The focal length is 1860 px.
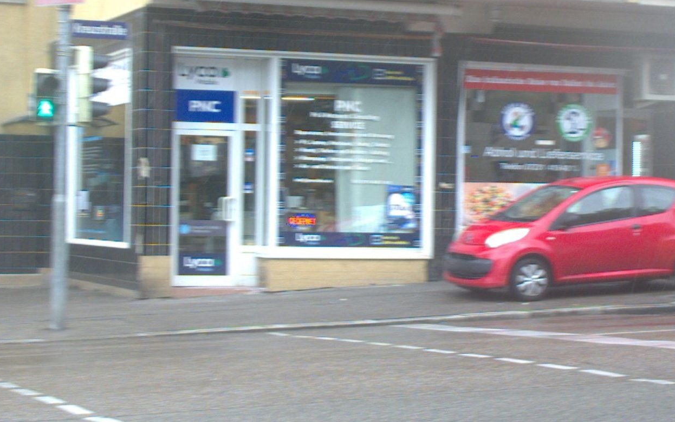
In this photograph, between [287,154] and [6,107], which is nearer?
[287,154]

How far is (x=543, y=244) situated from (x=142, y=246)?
5431 mm

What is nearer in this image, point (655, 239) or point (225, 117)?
point (655, 239)

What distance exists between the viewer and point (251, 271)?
25.2 m

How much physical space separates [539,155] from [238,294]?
4.88 meters

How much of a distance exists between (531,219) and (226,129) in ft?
14.6

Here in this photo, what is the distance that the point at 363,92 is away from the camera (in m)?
25.4

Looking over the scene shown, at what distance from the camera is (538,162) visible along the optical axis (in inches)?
1265

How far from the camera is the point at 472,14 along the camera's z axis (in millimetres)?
25064

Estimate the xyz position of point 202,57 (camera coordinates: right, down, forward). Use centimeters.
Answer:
(-181, -205, 2486)

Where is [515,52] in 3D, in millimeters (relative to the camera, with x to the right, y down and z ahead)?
(2495, -2211, 26089)

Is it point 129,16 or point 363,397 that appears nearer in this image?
point 363,397

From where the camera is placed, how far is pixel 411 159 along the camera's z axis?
2565 centimetres

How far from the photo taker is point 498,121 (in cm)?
3179

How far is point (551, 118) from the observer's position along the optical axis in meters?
26.4

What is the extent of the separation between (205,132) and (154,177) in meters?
1.09

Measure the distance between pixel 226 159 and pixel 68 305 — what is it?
3003mm

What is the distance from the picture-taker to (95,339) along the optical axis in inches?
779

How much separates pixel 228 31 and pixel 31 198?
21.3 feet

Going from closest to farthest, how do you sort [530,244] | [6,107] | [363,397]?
[363,397] < [530,244] < [6,107]

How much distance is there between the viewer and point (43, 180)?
29.6 metres

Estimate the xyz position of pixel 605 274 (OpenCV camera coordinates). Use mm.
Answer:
(3310, 786, 23085)

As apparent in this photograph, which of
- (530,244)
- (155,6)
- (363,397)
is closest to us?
(363,397)
